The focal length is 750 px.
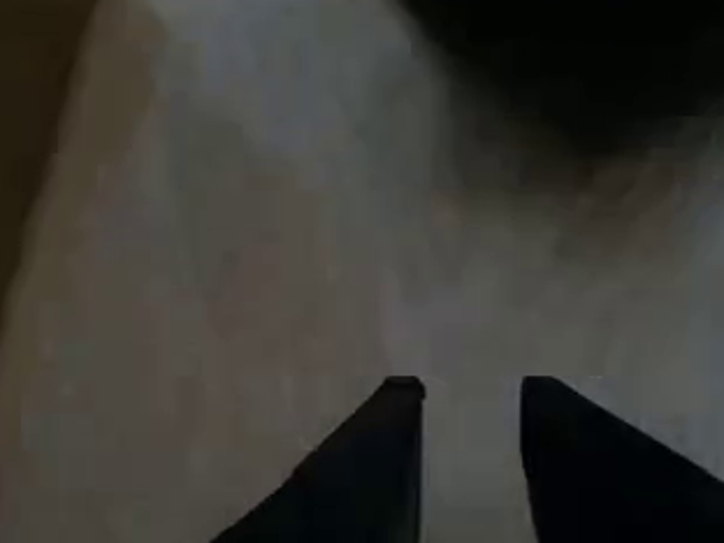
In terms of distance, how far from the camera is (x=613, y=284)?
0.153 m

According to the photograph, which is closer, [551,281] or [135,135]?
[551,281]

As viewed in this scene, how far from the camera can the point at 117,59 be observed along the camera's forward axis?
23.7 cm

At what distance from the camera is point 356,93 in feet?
0.652

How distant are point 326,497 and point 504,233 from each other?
0.355 ft

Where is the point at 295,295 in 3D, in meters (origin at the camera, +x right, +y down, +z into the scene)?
(-0.015, 0.006, 0.178)

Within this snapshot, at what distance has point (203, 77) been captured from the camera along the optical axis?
22.1 cm

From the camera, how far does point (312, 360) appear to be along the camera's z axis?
16.9 cm

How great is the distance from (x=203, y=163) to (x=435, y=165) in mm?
66

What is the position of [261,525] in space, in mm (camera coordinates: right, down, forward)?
(-9, 22, 64)

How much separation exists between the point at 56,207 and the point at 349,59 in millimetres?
93

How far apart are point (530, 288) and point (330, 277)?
4.7 cm

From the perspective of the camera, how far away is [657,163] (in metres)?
0.161

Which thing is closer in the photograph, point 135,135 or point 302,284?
point 302,284

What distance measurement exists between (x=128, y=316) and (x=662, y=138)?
5.30 inches

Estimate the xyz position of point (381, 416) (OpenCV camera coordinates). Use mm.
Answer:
(2, 17, 89)

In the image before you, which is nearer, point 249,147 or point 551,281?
point 551,281

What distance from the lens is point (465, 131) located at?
18.2 centimetres

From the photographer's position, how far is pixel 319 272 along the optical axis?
0.179m

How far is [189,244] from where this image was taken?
196mm

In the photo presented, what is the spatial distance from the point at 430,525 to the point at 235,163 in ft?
0.353
